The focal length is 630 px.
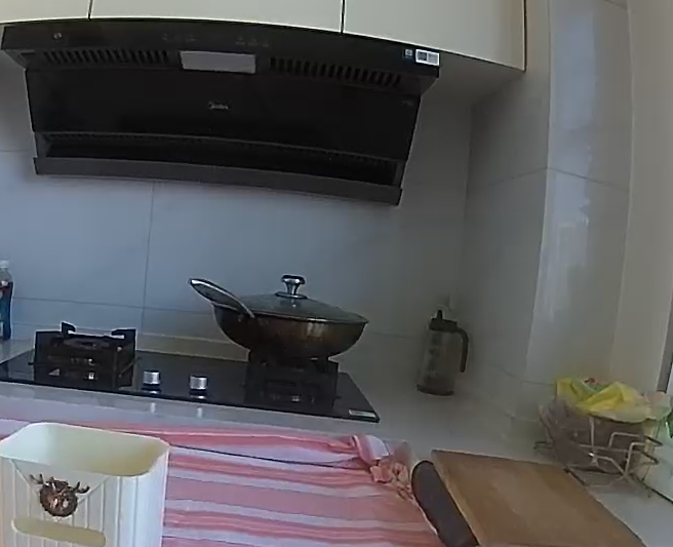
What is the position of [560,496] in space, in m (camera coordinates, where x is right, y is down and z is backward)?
(0.315, 0.279, -0.780)

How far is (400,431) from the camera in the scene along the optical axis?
1.08 meters

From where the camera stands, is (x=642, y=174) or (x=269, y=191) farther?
(x=269, y=191)

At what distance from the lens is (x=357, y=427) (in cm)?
105.8

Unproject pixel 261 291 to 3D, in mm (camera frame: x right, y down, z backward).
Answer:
(-188, 46, -1577)

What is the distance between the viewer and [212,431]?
95.3 cm

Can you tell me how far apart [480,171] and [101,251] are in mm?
965

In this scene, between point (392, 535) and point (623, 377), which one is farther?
point (623, 377)

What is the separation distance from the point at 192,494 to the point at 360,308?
87.5 cm

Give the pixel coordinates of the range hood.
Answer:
[221, 116]

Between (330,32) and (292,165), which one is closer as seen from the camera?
(330,32)

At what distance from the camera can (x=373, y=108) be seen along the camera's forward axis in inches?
55.20

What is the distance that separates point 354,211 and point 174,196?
450 millimetres

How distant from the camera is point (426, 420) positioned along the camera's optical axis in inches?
46.80

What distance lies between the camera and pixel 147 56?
1.26m

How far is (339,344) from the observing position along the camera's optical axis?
4.098ft

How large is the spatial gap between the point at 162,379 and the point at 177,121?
60.2 centimetres

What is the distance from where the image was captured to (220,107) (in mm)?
1386
